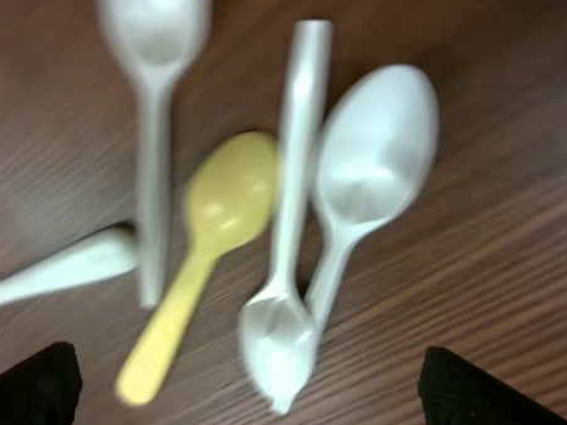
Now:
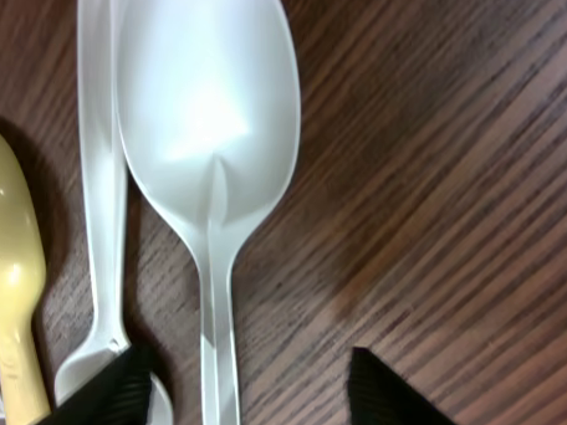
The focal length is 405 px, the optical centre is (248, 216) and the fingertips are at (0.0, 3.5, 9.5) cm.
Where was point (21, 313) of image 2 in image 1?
[217, 246]
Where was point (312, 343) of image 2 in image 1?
[384, 311]
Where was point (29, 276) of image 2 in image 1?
[243, 231]
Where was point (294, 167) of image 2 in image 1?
[409, 199]
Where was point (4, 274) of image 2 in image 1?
[227, 220]
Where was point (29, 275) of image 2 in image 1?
[243, 230]
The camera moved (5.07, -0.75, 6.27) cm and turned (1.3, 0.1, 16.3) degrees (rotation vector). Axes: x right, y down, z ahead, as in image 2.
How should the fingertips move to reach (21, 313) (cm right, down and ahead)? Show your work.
Match in image 1: (217, 246)
Lens distortion: small
With the camera's turn undone = (217, 246) rotated by (-1.3, -0.1, -16.3) degrees = (227, 263)
Parallax in x = 227 − 21 = 206 px
Pixels from centre = 227 − 248 = -21 px
Depth = (focal length × move right − pixels from centre × move ahead) / parallax = (405 × 5.07 − (-21) × 6.27) / 206 = (2053.35 − (-131.67)) / 206 = 2185.02 / 206 = 10.6 cm
Right of the camera = (x − centre x) × depth / focal length = (21 − 248) × 10.6 / 405 = -5.9 cm
Down from the camera = (y − centre y) × depth / focal length = (313 − 216) × 10.6 / 405 = 2.5 cm
Offset = (right, down, depth) − fingertips = (-5.9, 2.5, 10.6) − (0.0, 3.5, 9.5) = (-5.9, -1.0, 1.1) cm
Between the fingers? no
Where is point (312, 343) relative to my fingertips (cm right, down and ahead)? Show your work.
Match in image 1: (384, 311)
Lens distortion: small
With the camera's turn undone = (384, 311) rotated by (-1.3, -0.1, -16.3) degrees = (406, 278)
Parallax in x = 406 − 312 = 94 px
Pixels from centre = 406 − 248 = 158 px
Depth = (focal length × move right − pixels from centre × move ahead) / parallax = (405 × 5.07 − 158 × 6.27) / 94 = (2053.35 − 990.66) / 94 = 1062.69 / 94 = 11.3 cm
Right of the camera = (x − centre x) × depth / focal length = (312 − 248) × 11.3 / 405 = 1.8 cm
Down from the camera = (y − centre y) × depth / focal length = (343 − 216) × 11.3 / 405 = 3.5 cm
Offset = (right, down, depth) − fingertips = (1.8, 3.5, 11.3) − (0.0, 3.5, 9.5) = (1.8, 0.0, 1.8) cm
Between the fingers? no
